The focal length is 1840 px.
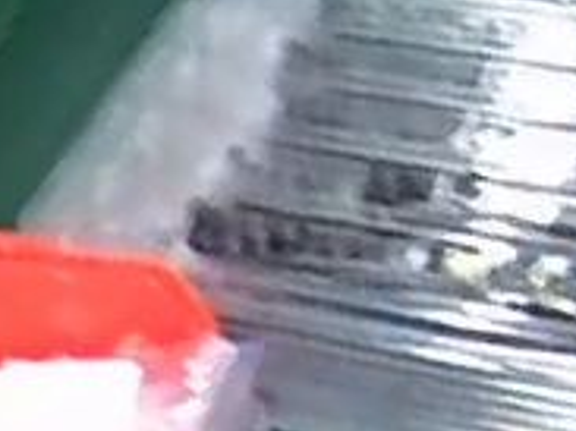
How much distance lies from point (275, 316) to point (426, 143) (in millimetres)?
101

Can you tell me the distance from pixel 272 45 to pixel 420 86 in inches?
2.60

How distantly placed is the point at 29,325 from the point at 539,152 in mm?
192

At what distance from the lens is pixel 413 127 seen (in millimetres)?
683

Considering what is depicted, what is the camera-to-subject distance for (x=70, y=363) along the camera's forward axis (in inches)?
24.40

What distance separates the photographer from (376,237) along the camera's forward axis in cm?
62.7

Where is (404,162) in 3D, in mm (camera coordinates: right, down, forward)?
(42, -19, 661)

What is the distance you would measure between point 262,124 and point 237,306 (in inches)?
4.08

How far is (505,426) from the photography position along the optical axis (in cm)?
60.9

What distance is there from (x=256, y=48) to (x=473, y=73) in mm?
87

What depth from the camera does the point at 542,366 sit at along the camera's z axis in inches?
23.36

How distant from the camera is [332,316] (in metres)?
0.608

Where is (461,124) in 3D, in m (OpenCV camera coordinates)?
(0.064, -0.034, 0.682)

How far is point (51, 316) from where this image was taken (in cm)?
61.8

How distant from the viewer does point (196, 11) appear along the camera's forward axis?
733 mm

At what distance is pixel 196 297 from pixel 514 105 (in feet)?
0.511

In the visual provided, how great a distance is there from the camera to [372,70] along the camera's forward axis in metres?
0.706

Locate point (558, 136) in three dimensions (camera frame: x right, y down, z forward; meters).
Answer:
(0.099, -0.029, 0.673)
